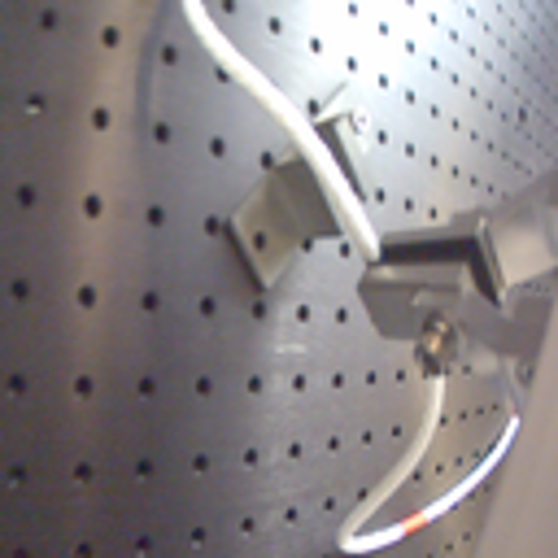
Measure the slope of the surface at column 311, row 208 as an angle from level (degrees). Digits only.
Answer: 89
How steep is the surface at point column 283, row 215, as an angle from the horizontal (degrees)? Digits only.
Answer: 1
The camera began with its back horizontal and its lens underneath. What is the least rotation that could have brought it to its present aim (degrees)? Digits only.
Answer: 36
